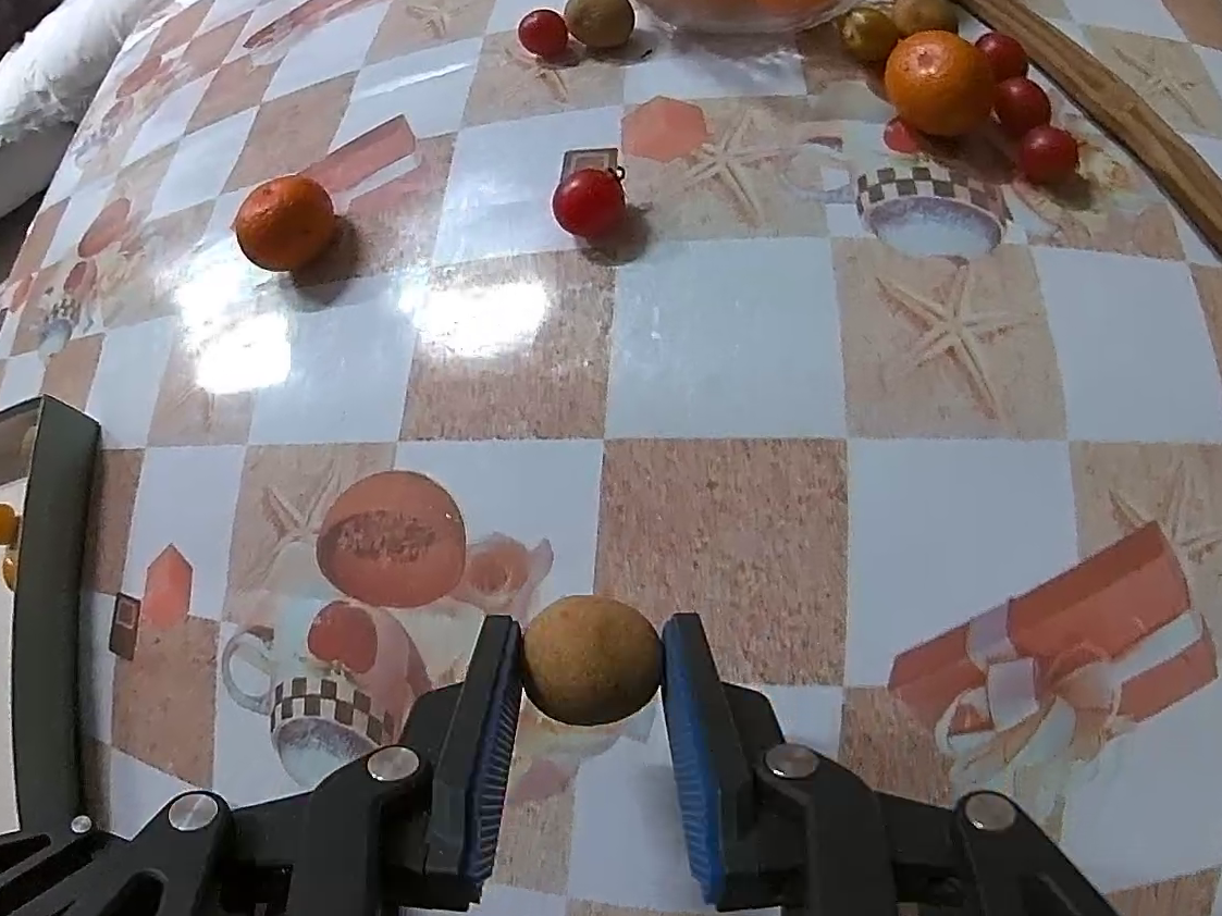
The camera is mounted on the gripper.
### If you read the image row by row starting at the top edge, which of the red tomato near (589,202) or the brown round fruit near (591,659) comes up first?
the red tomato

### Mirror this picture across its horizontal midline: is the dark-rimmed tray near (61,510) now right or left of centre?
left

### Were the two exactly the same model, which would appear tinier in this gripper's view, the brown round fruit near (591,659) or the red tomato near (589,202)?
the red tomato

### Is it correct to say that the brown round fruit near (591,659) sits nearer to the camera than the red tomato near (589,202)?
yes

